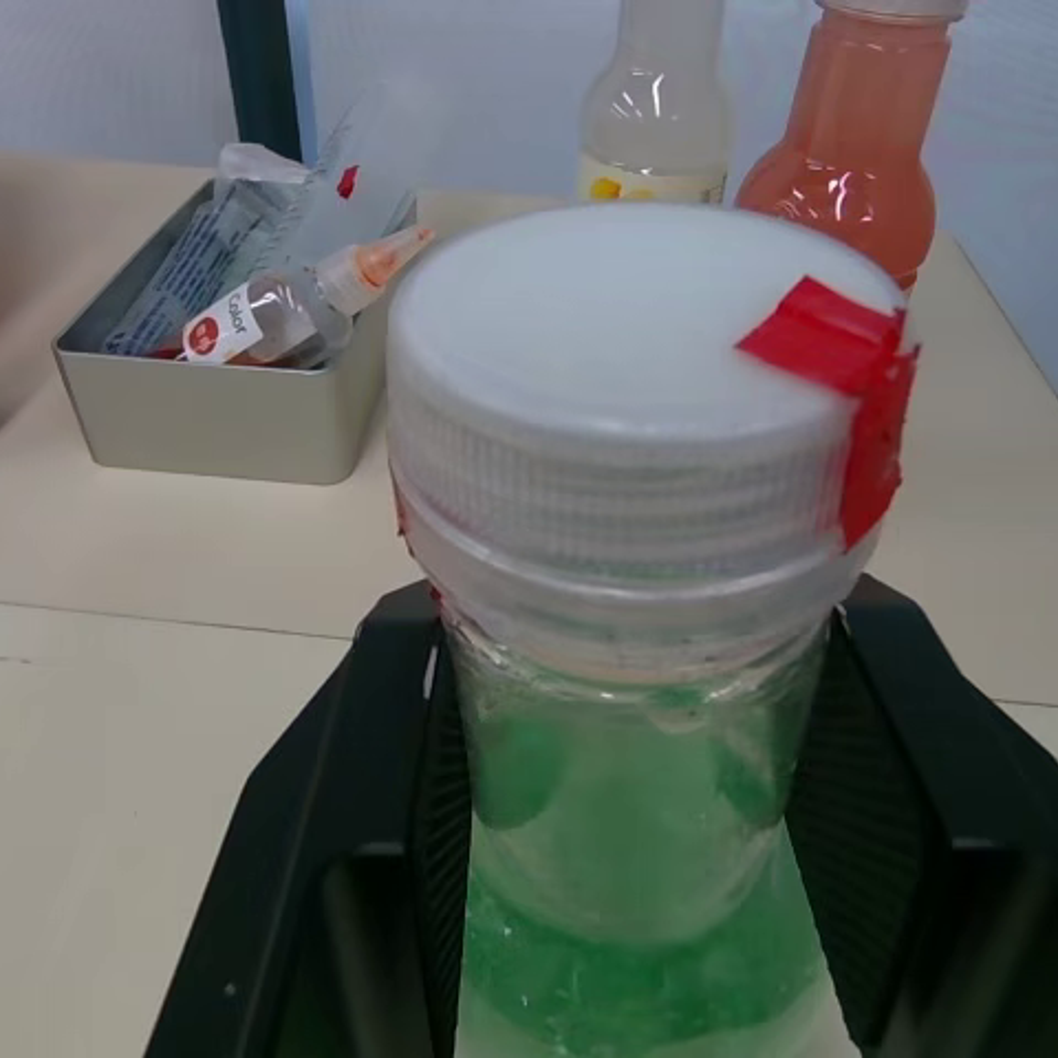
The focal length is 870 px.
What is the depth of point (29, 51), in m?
0.670
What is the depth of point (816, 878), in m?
0.076
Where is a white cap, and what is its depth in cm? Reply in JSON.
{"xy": [620, 486], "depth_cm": 5.4}
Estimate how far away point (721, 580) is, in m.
0.057
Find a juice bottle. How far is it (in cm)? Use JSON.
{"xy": [845, 175], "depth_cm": 25.5}
